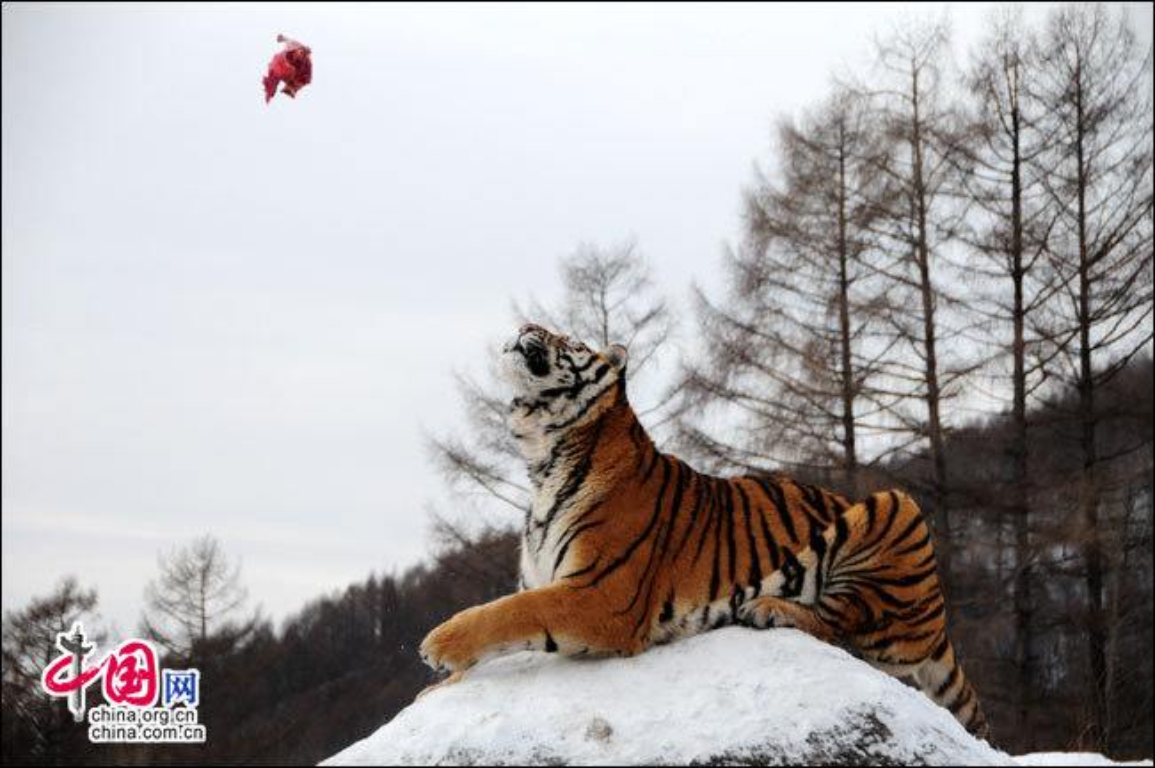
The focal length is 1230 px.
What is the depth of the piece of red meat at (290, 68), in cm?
618.6
